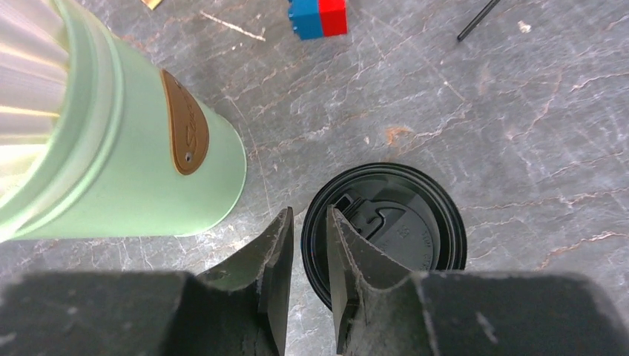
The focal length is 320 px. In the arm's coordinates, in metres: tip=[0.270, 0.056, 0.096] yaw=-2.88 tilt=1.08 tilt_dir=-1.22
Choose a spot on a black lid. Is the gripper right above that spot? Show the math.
Black lid: at (398, 208)
Where the gripper would land: (321, 219)
Error right in the picture: about 0.044 m
Error up in the picture: about 0.006 m
Picture right, in the arm's axes = (cos(yaw), sin(yaw)) = (cos(-2.88), sin(-2.88)) = (-0.966, -0.259)
Picture up, in the arm's axes = (-sin(yaw), cos(yaw)) = (0.259, -0.966)
Move = error right * picture right + error up * picture up = 0.044 * (-0.966, -0.259) + 0.006 * (0.259, -0.966) = (-0.041, -0.017) m
Goal = tip + move = (0.270, 0.056) + (-0.041, -0.017) = (0.229, 0.039) m
Distance to move = sqrt((-0.041)^2 + (-0.017)^2) = 0.044 m
Lined up (within 0.02 m)? 0.044 >= 0.02, so no
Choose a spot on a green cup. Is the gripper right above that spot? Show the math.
Green cup: at (138, 173)
Where the gripper would land: (321, 219)
Error right in the picture: about -0.072 m
Error up in the picture: about 0.016 m
Picture right, in the arm's axes = (cos(yaw), sin(yaw)) = (cos(-2.88), sin(-2.88)) = (-0.966, -0.259)
Picture up, in the arm's axes = (-sin(yaw), cos(yaw)) = (0.259, -0.966)
Move = error right * picture right + error up * picture up = -0.072 * (-0.966, -0.259) + 0.016 * (0.259, -0.966) = (0.074, 0.003) m
Goal = tip + move = (0.270, 0.056) + (0.074, 0.003) = (0.344, 0.059) m
Distance to move = sqrt(0.074^2 + 0.003^2) = 0.074 m
Lined up (within 0.02 m)? 0.074 >= 0.02, so no
